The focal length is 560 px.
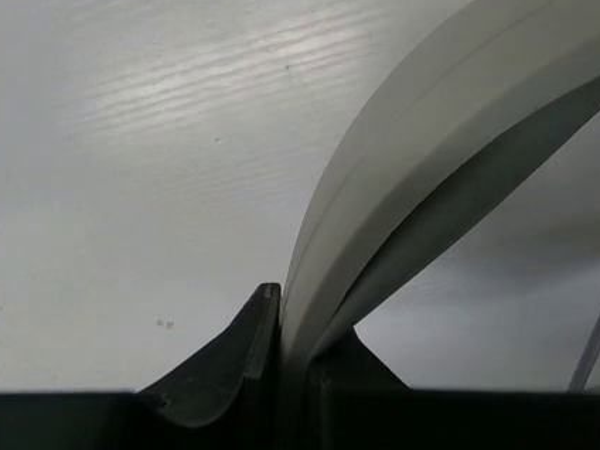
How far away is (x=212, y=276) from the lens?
0.918 feet

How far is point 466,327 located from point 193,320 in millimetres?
138

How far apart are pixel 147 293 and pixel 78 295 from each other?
0.039 m

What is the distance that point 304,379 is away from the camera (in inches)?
3.26

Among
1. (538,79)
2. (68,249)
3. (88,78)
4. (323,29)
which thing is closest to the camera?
(538,79)

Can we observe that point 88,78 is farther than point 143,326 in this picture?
No

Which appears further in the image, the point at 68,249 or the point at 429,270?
the point at 68,249

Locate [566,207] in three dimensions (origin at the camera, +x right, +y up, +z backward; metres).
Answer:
(0.119, 0.008, -0.242)

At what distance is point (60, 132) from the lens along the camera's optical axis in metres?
0.269

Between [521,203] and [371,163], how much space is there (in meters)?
0.170

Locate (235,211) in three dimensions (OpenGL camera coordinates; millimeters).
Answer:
(-30, 6, -268)

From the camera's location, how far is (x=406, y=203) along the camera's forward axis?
0.090 meters

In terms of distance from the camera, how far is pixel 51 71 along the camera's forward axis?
0.261 m

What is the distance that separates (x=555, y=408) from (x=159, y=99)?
0.813 ft

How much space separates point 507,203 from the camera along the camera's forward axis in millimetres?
246

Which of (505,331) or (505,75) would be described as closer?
(505,75)

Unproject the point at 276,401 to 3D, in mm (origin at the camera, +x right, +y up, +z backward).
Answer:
(-4, -31, -98)

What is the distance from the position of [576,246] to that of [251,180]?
15.2cm

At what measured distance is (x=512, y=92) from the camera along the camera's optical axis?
3.37 inches

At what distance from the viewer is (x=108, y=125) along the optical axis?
265mm

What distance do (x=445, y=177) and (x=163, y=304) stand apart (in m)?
0.227

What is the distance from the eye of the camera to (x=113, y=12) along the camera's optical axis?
0.816 ft

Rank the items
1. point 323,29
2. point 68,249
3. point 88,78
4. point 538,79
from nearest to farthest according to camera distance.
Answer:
point 538,79 < point 323,29 < point 88,78 < point 68,249
